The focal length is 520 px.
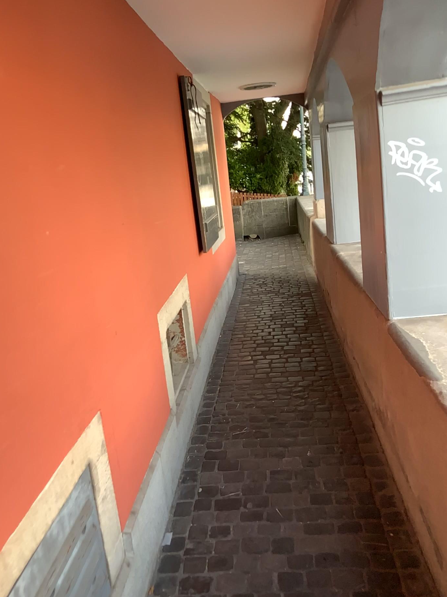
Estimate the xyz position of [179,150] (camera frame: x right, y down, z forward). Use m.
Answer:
(-0.29, -0.97, 3.41)

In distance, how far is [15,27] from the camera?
1.27 metres

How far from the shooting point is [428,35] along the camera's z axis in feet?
5.89

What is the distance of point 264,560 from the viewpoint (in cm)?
194

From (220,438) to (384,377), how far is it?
0.99m

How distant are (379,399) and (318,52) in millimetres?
2694

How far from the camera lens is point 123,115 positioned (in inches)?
86.0

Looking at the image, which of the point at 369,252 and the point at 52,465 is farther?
the point at 369,252

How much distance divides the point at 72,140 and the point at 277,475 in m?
1.73

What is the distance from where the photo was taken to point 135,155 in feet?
7.69

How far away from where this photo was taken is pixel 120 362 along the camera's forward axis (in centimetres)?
188

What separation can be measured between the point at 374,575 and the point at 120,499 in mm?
919

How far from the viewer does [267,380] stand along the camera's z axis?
3.52 meters

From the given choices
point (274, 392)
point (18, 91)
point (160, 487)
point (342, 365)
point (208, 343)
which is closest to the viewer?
point (18, 91)

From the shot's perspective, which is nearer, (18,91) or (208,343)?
(18,91)

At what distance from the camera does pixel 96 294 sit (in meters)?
1.68

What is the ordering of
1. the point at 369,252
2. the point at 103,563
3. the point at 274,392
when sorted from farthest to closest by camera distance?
the point at 274,392 → the point at 369,252 → the point at 103,563

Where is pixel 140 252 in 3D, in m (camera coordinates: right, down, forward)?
(-0.37, -0.20, 2.31)

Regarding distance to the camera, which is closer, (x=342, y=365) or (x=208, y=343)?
(x=342, y=365)

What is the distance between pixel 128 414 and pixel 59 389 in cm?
60

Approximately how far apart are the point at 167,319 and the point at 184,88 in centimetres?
185

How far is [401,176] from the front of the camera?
81.7 inches

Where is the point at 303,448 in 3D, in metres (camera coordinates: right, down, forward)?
(0.41, 0.76, 2.65)
